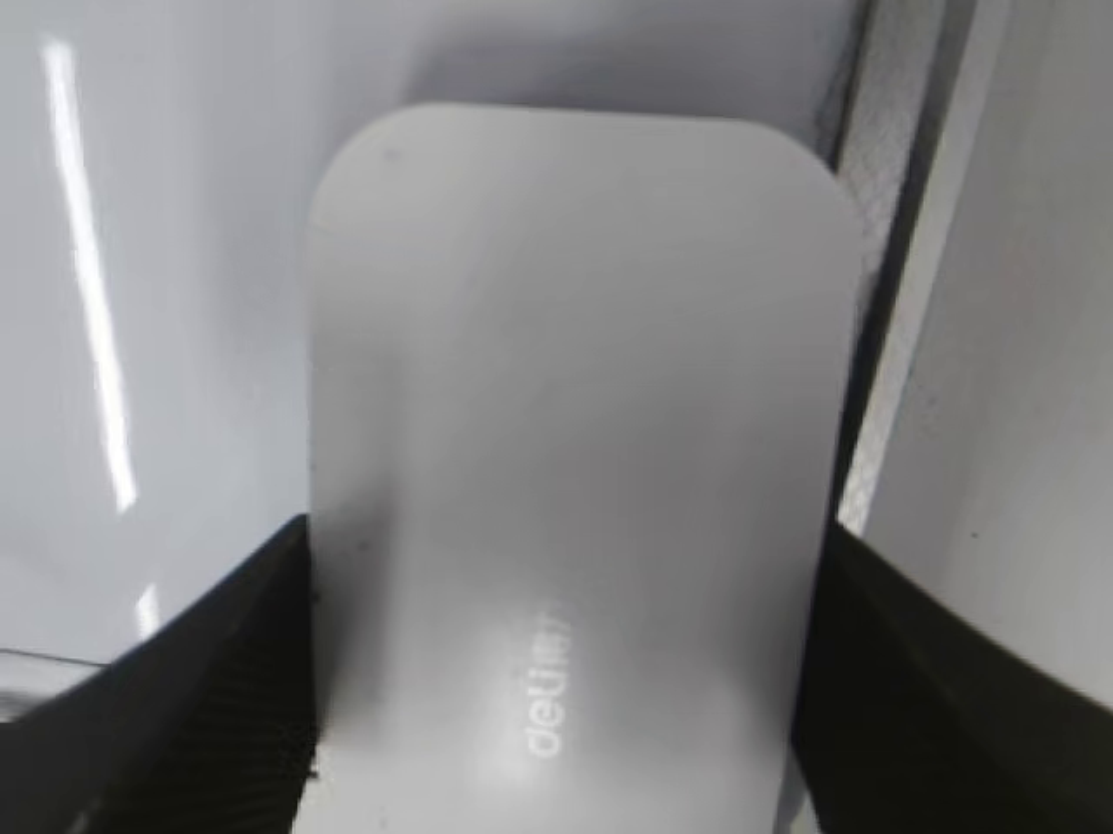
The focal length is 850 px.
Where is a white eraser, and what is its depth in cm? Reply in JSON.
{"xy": [574, 435], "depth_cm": 9.6}
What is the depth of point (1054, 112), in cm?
12.2
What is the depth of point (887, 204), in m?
0.123
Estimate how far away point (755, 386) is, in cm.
9.4
